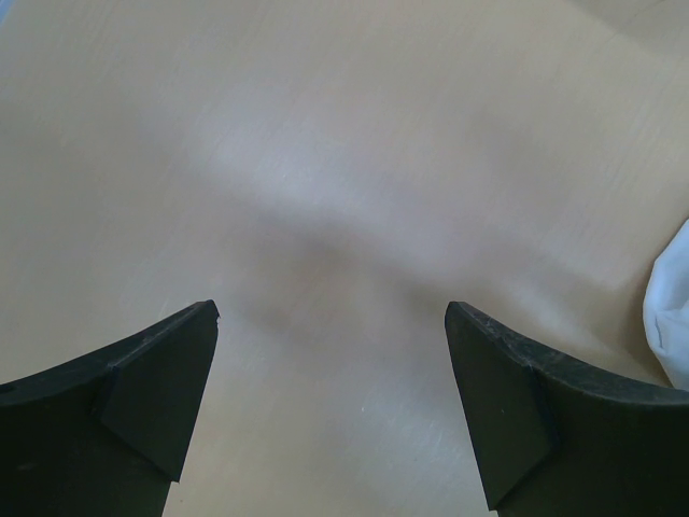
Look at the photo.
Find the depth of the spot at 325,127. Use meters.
0.221 meters.

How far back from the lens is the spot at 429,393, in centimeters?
23.6 centimeters.

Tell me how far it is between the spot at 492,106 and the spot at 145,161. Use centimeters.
18.6 centimeters.

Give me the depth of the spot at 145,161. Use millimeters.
216 millimeters.

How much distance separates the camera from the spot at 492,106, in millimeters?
226 millimeters.

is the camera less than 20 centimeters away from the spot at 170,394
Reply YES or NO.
YES.

